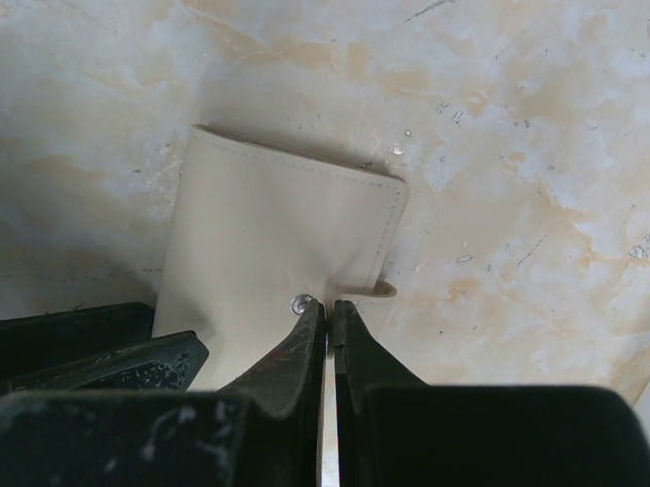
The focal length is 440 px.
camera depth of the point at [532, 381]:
22 centimetres
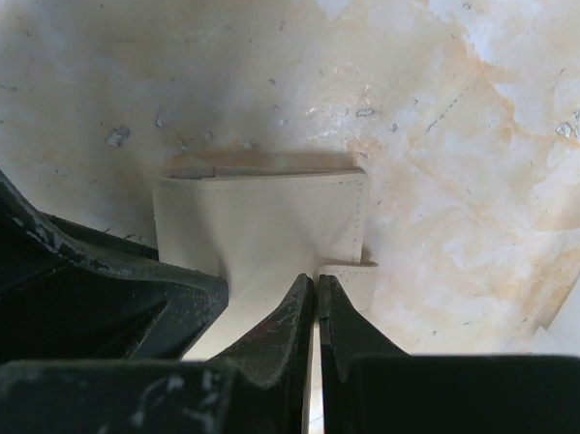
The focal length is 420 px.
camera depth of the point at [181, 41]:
14 centimetres
